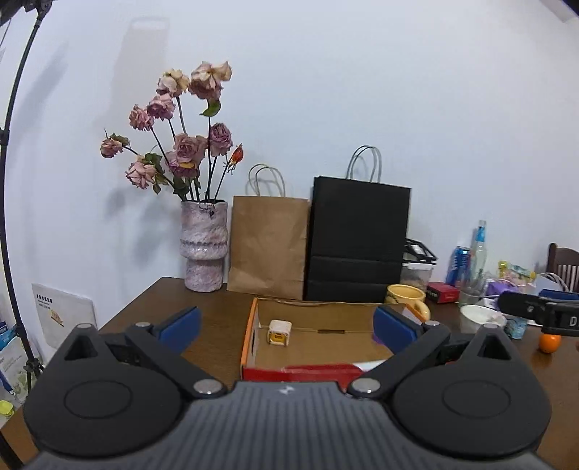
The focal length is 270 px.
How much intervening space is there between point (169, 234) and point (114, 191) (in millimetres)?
251

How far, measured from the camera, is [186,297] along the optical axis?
2.129ft

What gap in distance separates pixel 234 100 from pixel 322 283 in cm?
57.4

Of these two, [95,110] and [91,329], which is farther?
[95,110]

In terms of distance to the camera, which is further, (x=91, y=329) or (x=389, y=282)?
(x=389, y=282)

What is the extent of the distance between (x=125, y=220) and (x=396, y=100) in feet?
3.070

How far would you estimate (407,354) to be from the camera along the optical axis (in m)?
0.073

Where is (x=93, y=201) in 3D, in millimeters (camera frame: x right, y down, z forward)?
(-672, -138, 746)

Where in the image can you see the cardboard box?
(250,336)

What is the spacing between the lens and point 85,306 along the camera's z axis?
812 millimetres

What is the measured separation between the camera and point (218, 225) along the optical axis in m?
0.665

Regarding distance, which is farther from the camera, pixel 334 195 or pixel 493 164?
pixel 493 164

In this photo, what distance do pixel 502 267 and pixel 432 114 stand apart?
580mm

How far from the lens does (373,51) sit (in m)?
0.665

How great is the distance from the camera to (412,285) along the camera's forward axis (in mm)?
709

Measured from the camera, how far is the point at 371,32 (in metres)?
0.650

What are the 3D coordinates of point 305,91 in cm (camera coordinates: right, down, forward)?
(4.7, -43.6, 69.5)

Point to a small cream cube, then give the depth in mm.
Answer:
(279, 332), 474 mm

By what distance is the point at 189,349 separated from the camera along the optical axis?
1.419 ft
